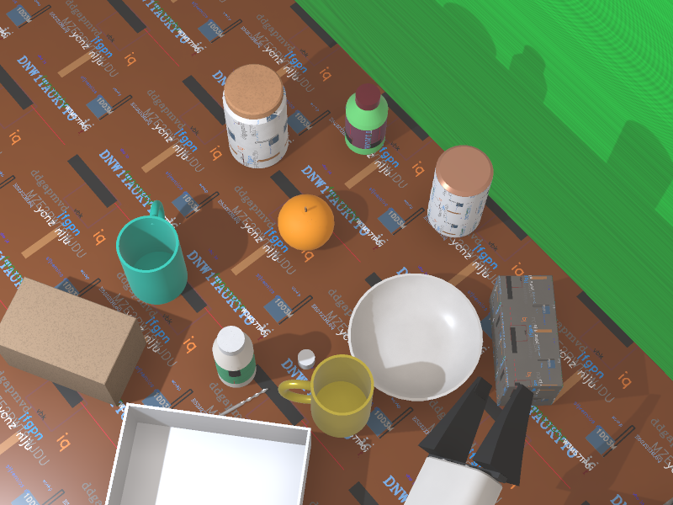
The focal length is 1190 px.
> is the point at (x=431, y=291) nearer to camera compared to the point at (x=497, y=198)
Answer in JSON.
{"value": true}
> is the point at (x=502, y=474) nearer to camera compared to the mug seen at (x=337, y=394)
Answer in JSON.
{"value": true}
> Need depth of the box seen at (x=71, y=341) from the camera. In m, please. Answer in JSON.
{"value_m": 1.3}
> The jar seen at (x=256, y=115) — depth? In m, please. Answer in JSON.
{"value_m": 1.4}
> What's the straight distance from the bowl seen at (x=415, y=336) over to the box seen at (x=71, y=341)? In m, please. Answer in JSON.
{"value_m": 0.4}
